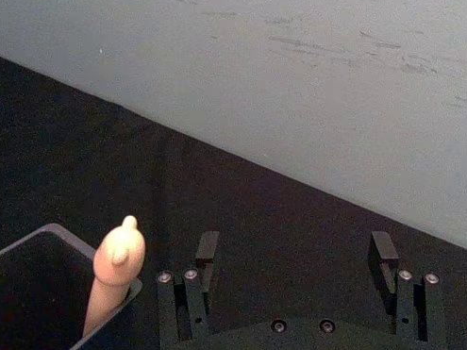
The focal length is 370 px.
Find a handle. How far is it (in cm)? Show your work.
Location: (115, 274)
Opposite edges: (93, 270), (130, 285)
Apparent size = √((130 − 93)² + (285 − 270)²) = 40 px
Physical size ≈ 1.4 cm
Distance from the camera = focal length × physical size / apparent size = 370 × 1.4 / 40 = 12.9 cm
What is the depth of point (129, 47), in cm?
50.9
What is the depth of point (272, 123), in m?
0.441
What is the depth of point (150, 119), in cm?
54.0
